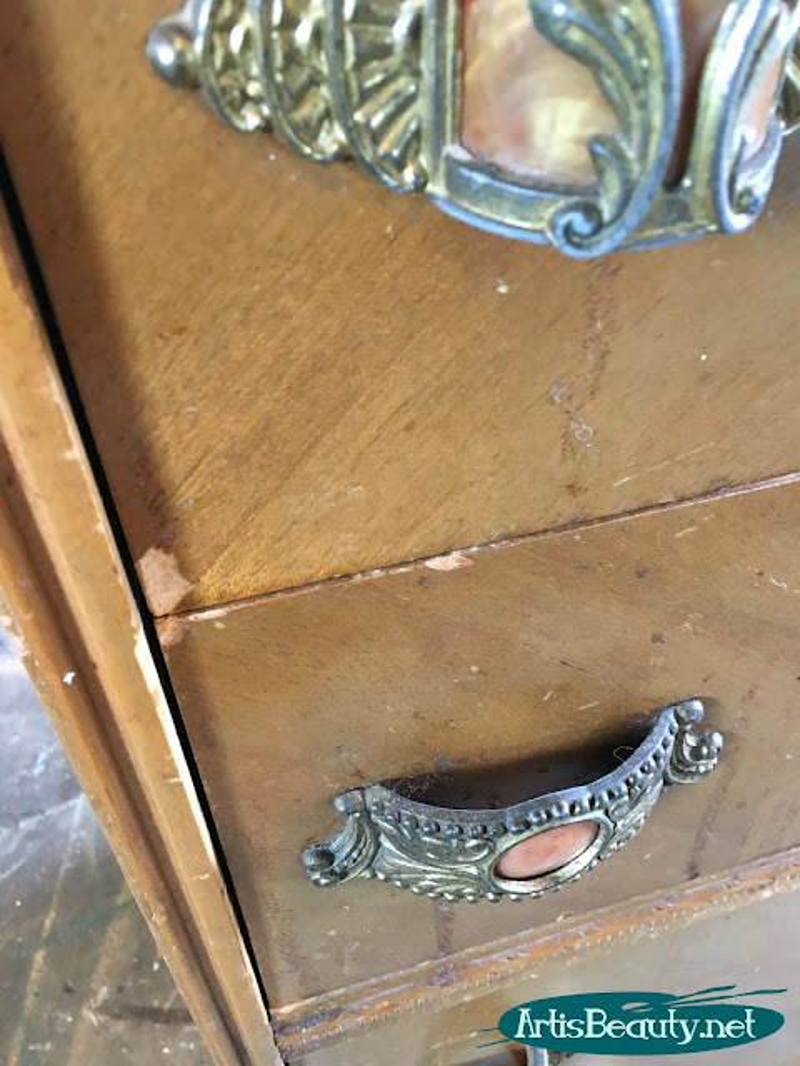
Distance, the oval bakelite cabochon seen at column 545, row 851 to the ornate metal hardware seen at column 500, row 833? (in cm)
2.4 centimetres.
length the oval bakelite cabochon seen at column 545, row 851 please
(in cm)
2.8 centimetres.
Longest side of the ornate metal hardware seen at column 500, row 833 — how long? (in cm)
10.0 centimetres.
